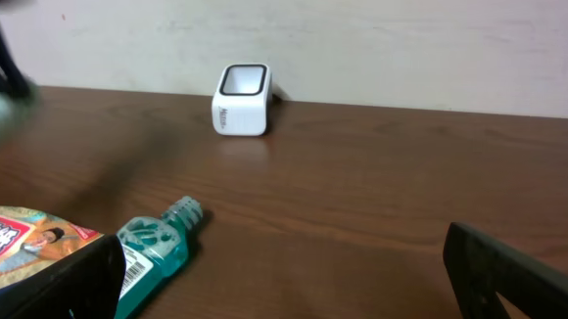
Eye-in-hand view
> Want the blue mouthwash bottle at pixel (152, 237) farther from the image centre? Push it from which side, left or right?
right
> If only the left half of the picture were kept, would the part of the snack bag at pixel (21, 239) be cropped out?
no
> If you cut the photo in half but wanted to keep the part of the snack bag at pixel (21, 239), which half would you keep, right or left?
left
